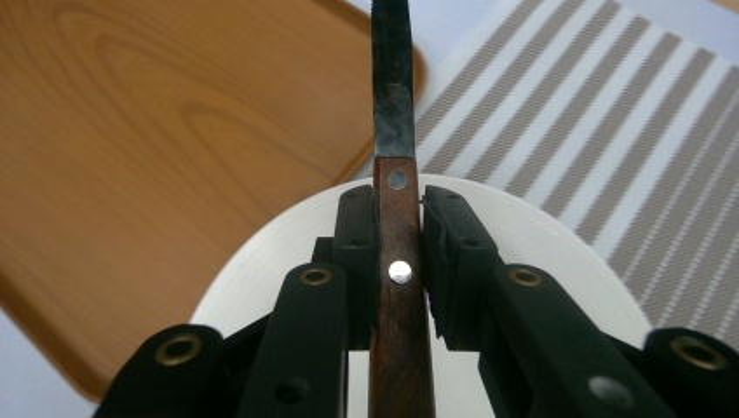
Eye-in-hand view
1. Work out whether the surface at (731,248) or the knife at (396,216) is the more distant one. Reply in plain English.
Comparing the surface at (731,248) with the knife at (396,216), the object at greater depth is the surface at (731,248).
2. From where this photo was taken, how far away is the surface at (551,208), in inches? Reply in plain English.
Along the camera's viewing axis, the surface at (551,208) is 8.5 in out.
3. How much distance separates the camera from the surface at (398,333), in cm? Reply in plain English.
The surface at (398,333) has a depth from the camera of 8.3 cm.
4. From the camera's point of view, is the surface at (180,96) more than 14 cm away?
yes
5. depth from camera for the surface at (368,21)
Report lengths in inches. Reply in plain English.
The depth of the surface at (368,21) is 9.9 in.
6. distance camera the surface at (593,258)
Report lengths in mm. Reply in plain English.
The surface at (593,258) appears at a camera distance of 172 mm.
